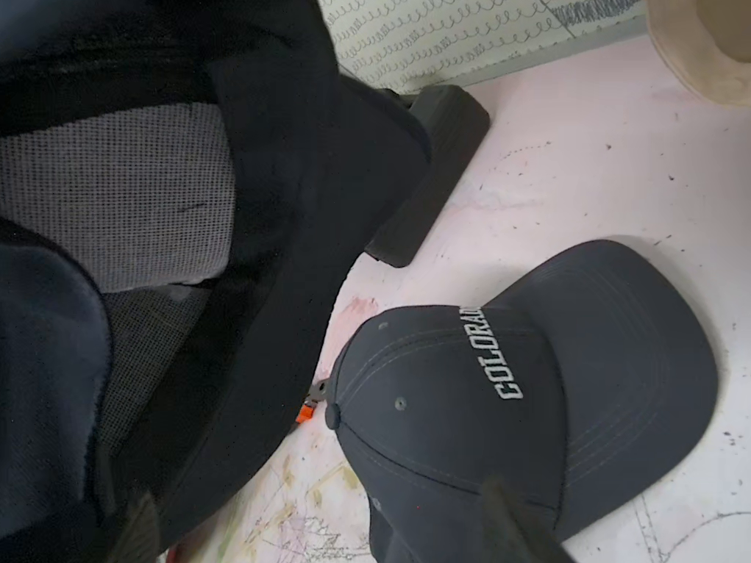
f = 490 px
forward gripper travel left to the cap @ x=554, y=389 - 164 mm
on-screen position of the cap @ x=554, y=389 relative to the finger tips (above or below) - above
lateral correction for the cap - right
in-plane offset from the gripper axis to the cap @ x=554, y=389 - right 145 mm, down 124 mm
